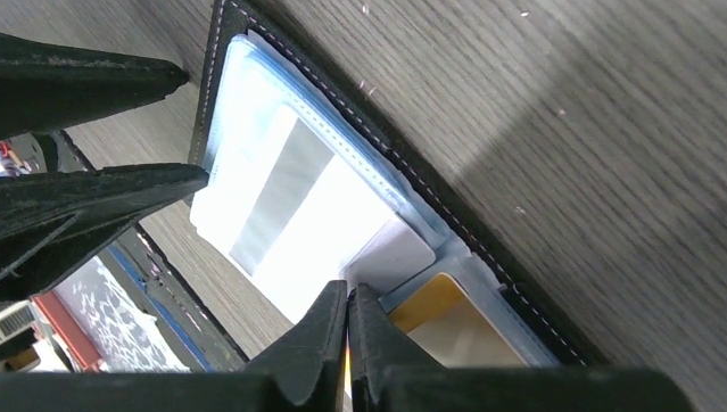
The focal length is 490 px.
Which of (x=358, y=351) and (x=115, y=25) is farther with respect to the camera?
(x=115, y=25)

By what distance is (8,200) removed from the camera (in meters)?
0.12

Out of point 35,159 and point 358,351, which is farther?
point 35,159

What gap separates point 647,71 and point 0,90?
16.2 centimetres

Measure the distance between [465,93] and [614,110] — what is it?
28 mm

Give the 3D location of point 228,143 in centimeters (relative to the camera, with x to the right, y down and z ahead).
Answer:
(-4.0, -1.8, 14.5)

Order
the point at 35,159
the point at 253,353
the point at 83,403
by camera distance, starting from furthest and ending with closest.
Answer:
the point at 35,159 > the point at 253,353 > the point at 83,403

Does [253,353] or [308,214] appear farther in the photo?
[253,353]

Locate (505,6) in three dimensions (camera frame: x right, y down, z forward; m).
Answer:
(0.024, -0.034, 0.086)

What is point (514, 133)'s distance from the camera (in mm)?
96

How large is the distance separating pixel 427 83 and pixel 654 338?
6.9 centimetres

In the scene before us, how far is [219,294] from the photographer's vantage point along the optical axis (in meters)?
0.24

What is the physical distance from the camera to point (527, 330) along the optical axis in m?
0.11

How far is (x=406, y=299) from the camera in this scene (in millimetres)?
128

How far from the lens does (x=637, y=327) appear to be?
0.320 feet

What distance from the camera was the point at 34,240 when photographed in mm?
144

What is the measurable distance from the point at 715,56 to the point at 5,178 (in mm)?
156

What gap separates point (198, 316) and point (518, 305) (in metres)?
0.22

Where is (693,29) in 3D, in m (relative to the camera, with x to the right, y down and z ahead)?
(0.046, -0.025, 0.070)

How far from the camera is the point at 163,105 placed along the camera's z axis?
0.19 metres

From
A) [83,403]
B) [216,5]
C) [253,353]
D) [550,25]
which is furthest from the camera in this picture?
[253,353]

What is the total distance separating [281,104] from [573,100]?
0.217ft

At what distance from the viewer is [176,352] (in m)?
0.35
